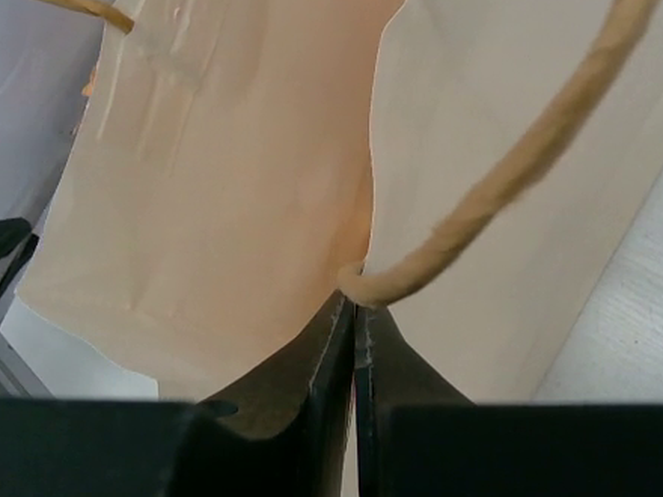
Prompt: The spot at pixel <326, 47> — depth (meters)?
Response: 0.288

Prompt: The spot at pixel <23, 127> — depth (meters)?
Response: 0.691

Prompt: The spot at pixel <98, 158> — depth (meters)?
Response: 0.211

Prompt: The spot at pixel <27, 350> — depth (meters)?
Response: 0.688

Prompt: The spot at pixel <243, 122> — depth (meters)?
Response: 0.267

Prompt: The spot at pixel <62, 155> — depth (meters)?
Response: 0.739

